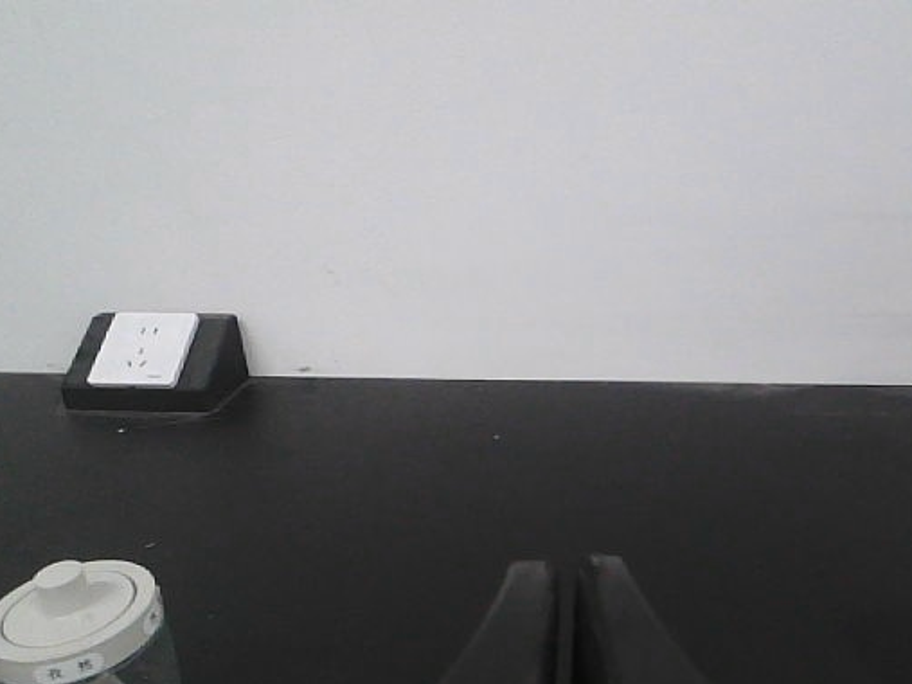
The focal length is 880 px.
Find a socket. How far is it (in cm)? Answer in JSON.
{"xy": [148, 357], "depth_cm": 86.3}
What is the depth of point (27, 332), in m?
0.932
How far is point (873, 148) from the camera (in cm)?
77.9
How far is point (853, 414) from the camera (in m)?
0.814
